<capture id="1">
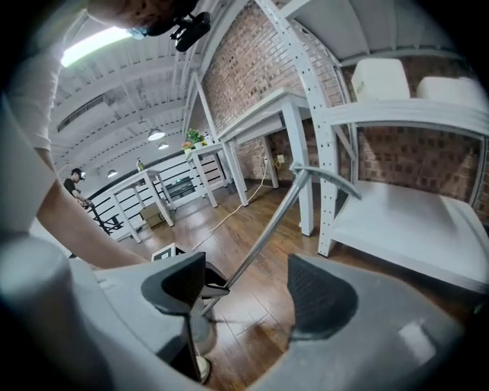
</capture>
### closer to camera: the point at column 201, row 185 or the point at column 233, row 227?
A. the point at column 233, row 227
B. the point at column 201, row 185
A. the point at column 233, row 227

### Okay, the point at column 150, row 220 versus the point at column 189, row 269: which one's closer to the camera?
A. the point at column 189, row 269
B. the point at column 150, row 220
A. the point at column 189, row 269

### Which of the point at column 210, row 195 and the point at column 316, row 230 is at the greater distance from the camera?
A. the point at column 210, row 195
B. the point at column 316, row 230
A. the point at column 210, row 195

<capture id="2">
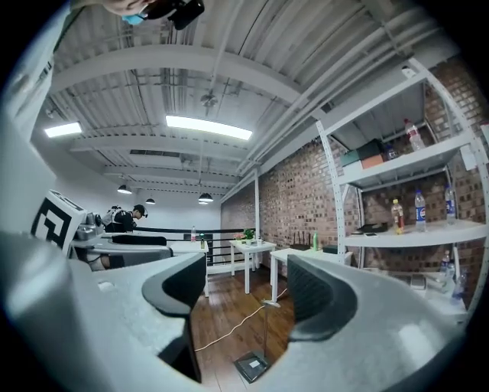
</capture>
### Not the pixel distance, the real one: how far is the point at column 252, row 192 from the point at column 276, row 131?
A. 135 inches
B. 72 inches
B. 72 inches

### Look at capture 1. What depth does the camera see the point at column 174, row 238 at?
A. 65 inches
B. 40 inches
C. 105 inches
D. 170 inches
B. 40 inches

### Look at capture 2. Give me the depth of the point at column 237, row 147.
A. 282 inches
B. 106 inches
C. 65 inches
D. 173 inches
B. 106 inches

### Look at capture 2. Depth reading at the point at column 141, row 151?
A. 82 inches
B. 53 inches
A. 82 inches

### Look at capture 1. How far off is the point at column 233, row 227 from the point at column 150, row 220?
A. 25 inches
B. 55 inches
B. 55 inches

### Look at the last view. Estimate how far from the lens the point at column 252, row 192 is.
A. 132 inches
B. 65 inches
A. 132 inches

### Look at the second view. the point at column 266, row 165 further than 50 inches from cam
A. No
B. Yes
B. Yes

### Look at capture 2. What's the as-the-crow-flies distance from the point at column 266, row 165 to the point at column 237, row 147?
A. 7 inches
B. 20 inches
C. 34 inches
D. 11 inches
C. 34 inches

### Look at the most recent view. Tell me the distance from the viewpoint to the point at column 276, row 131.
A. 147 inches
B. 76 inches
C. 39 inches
B. 76 inches

